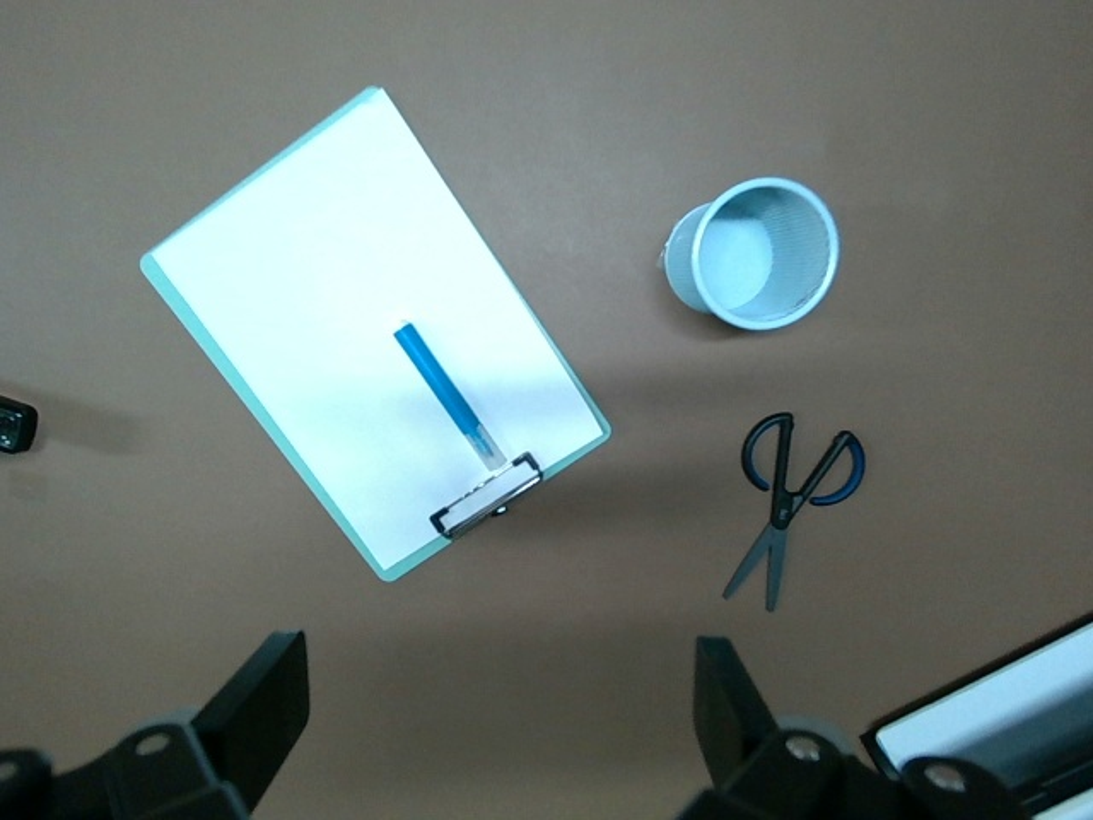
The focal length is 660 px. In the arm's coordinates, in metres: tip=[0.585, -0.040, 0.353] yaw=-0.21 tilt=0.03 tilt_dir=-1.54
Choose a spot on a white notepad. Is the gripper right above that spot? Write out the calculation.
White notepad: at (347, 243)
Where the gripper would land: (528, 424)
Gap right in the image ≈ -0.132 m
Gap up in the image ≈ 0.139 m
Image right, in the arm's axes = (cos(yaw), sin(yaw)) = (cos(-0.21), sin(-0.21)) = (0.978, -0.208)
Image up, in the arm's axes = (-sin(yaw), cos(yaw)) = (0.208, 0.978)
Move = gap right × image right + gap up × image up = -0.132 × (0.978, -0.208) + 0.139 × (0.208, 0.978) = (-0.100, 0.163) m
Goal = tip + move = (0.585, -0.040) + (-0.100, 0.163) = (0.485, 0.123) m
Distance to move = √((-0.100)² + 0.163²) = 0.191 m
Lined up (within 0.02 m)? 0.191 ≥ 0.02, so no
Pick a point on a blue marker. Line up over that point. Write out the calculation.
Blue marker: at (446, 392)
Where the gripper would land: (528, 424)
Gap right in the image ≈ -0.061 m
Gap up in the image ≈ 0.028 m
Image right, in the arm's axes = (cos(yaw), sin(yaw)) = (cos(-0.21), sin(-0.21)) = (0.978, -0.208)
Image up, in the arm's axes = (-sin(yaw), cos(yaw)) = (0.208, 0.978)
Move = gap right × image right + gap up × image up = -0.061 × (0.978, -0.208) + 0.028 × (0.208, 0.978) = (-0.054, 0.040) m
Goal = tip + move = (0.585, -0.040) + (-0.054, 0.040) = (0.531, 0.000) m
Distance to move = √((-0.054)² + 0.040²) = 0.067 m
Already lined up (within 0.02 m)? 0.067 ≥ 0.02, so no
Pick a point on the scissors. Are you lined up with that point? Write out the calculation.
Scissors: at (788, 503)
Where the gripper would land: (528, 424)
Gap right in the image ≈ 0.204 m
Gap up in the image ≈ -0.066 m
Image right, in the arm's axes = (cos(yaw), sin(yaw)) = (cos(-0.21), sin(-0.21)) = (0.978, -0.208)
Image up, in the arm's axes = (-sin(yaw), cos(yaw)) = (0.208, 0.978)
Move = gap right × image right + gap up × image up = 0.204 × (0.978, -0.208) + (-0.066) × (0.208, 0.978) = (0.186, -0.107) m
Goal = tip + move = (0.585, -0.040) + (0.186, -0.107) = (0.771, -0.147) m
Distance to move = √(0.186² + (-0.107)²) = 0.215 m
Lined up (within 0.02 m)? 0.215 ≥ 0.02, so no
